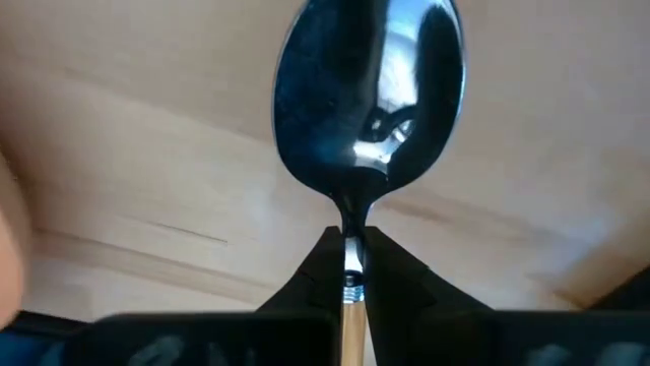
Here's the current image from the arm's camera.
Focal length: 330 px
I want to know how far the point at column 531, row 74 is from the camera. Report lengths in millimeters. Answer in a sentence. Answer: The point at column 531, row 74 appears at a camera distance of 120 mm.
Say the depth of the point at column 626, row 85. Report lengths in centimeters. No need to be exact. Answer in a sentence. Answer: Looking through the camera, the point at column 626, row 85 is about 12 cm away.
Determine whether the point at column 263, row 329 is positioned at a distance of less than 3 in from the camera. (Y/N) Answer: Y
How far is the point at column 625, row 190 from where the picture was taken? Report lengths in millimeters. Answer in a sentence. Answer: The depth of the point at column 625, row 190 is 148 mm.
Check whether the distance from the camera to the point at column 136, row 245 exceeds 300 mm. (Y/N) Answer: N
